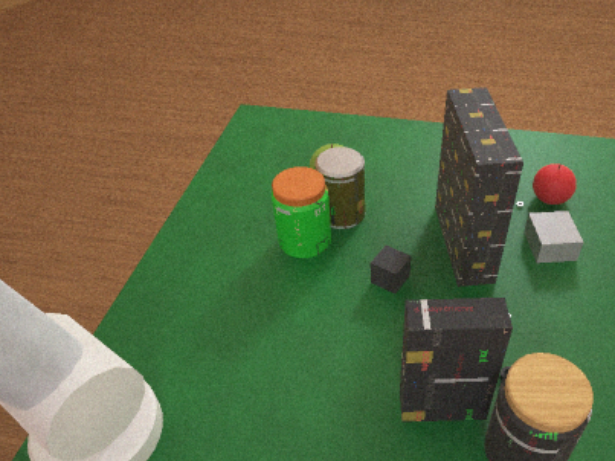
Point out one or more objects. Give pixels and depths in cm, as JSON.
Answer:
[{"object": "can", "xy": [344, 185], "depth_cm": 83.0}, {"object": "jar", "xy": [537, 419], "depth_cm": 49.3}, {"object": "box", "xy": [452, 357], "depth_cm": 55.6}]

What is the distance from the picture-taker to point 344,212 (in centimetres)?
86.7

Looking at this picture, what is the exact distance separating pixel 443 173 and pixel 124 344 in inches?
19.83

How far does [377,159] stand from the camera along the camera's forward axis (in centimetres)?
102.2

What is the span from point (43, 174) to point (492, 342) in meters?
2.36

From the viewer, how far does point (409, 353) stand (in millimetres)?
553

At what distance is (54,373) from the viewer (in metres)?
0.53

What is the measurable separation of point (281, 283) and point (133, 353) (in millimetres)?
216

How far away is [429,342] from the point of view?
539 millimetres

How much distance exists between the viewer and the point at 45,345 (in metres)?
0.52

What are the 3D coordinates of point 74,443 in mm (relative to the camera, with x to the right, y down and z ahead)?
(-221, 203, 560)

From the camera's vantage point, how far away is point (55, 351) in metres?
0.53

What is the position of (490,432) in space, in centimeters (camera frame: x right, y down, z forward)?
(19.4, 21.4, 57.8)

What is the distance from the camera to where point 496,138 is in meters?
0.68
